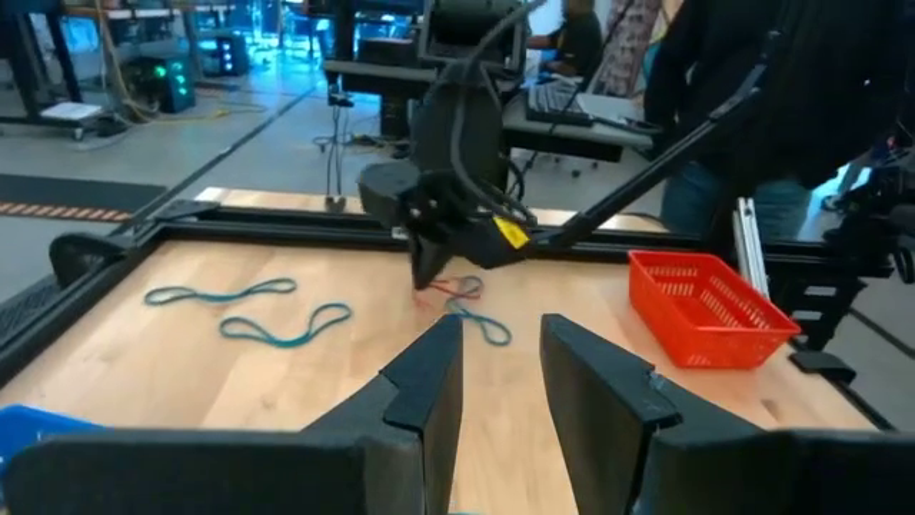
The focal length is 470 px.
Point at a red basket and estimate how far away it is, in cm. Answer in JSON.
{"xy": [691, 278], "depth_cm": 55.3}
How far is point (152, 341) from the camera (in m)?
0.41
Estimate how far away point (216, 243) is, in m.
0.57
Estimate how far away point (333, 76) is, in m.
1.11
